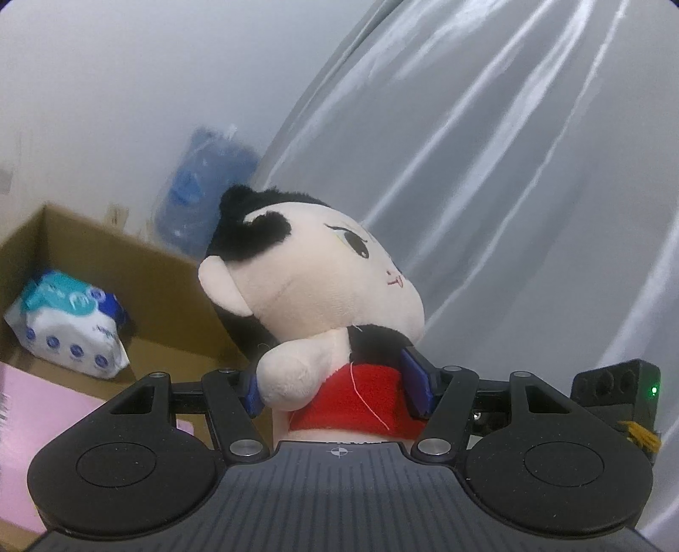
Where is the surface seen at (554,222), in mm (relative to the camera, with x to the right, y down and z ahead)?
(295, -81, 355)

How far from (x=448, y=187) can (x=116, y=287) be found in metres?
0.45

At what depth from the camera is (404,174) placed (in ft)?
1.52

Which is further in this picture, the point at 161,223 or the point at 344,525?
the point at 161,223

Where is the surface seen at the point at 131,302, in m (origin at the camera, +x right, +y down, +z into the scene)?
(-0.216, 0.022, 0.283)

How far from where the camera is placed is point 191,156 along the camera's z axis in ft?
2.70

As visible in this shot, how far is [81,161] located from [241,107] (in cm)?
56.3

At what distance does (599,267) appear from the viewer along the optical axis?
287 millimetres

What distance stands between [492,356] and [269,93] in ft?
3.21

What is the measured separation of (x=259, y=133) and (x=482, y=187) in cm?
79.9

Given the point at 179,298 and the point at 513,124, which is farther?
the point at 513,124

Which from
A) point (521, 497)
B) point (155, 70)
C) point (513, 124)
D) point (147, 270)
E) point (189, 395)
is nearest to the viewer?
point (521, 497)

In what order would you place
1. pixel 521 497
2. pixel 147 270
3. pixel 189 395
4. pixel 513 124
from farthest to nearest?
pixel 513 124 → pixel 147 270 → pixel 189 395 → pixel 521 497

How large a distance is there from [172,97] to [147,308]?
811mm

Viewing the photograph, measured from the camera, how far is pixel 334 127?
57.5 cm

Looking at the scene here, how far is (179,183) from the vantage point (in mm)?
840

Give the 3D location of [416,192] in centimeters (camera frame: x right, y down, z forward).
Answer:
(11.8, -13.6, 45.6)

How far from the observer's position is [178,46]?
0.67 m

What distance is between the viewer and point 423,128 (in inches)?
17.54

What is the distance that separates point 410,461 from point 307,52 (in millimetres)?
1134

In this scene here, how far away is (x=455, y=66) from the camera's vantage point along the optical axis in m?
0.41

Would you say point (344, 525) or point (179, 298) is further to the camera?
point (179, 298)

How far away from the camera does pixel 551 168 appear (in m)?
0.38
